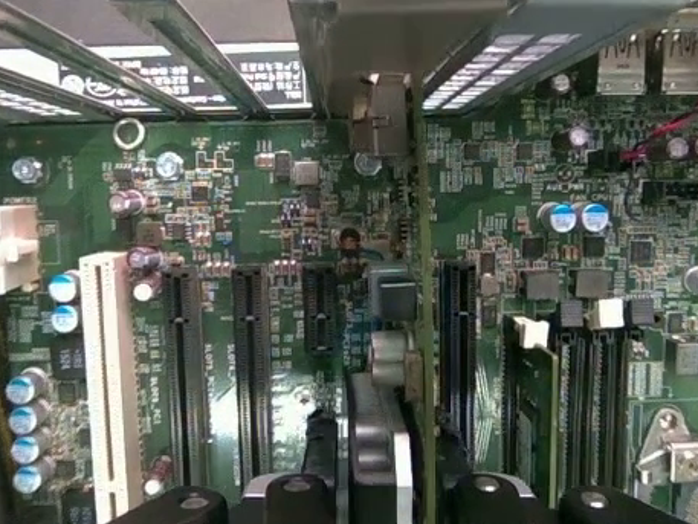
<question>At which pixel can you see the motherboard, and how far away, in centimetres? Answer in JSON.</question>
<answer>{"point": [242, 194], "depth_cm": 17.7}</answer>
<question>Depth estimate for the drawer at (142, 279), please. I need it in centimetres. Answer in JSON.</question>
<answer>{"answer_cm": null}</answer>
